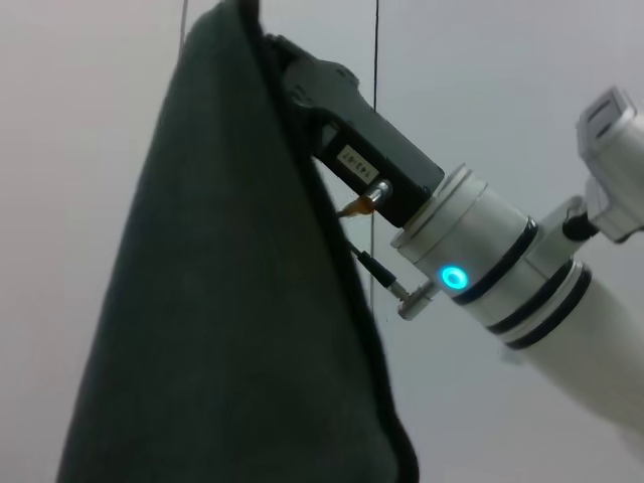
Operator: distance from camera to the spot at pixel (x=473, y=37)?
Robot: 34.0 in, roughly.
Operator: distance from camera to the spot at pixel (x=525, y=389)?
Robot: 28.9 in, roughly.
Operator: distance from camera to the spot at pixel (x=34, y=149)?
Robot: 18.8 in, roughly.
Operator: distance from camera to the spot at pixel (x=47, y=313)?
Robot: 20.4 in, roughly.
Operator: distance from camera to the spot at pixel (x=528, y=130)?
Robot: 31.4 in, roughly.
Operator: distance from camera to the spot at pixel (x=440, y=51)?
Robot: 34.6 in, roughly.
